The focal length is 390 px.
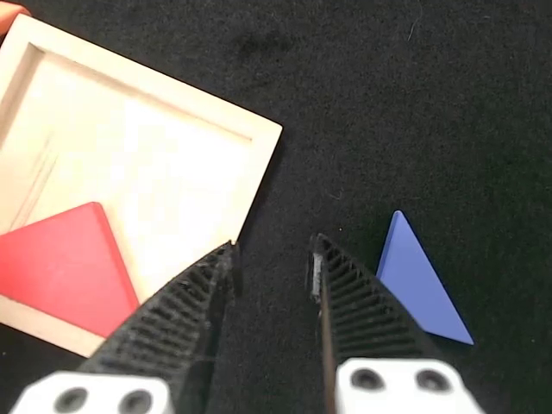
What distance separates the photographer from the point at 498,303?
0.18 m

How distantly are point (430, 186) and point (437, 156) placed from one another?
15 mm

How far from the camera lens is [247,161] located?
0.17 meters

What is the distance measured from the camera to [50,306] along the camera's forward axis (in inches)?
6.22

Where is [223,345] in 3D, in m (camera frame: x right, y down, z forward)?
(-0.020, 0.063, 0.171)

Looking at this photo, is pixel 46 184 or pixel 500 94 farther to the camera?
pixel 500 94

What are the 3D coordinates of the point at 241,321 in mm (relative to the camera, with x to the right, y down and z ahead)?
(-13, 53, 172)

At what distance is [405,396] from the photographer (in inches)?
2.88

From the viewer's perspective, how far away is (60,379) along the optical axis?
7.5cm

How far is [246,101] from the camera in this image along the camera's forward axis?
178 mm

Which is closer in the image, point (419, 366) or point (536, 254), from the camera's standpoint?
point (419, 366)

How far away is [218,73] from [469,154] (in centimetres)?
12.3

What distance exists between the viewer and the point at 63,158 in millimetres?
168

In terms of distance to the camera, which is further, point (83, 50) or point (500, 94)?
point (500, 94)

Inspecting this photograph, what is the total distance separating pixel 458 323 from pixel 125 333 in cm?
14.4

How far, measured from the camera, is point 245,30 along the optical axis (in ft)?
0.59
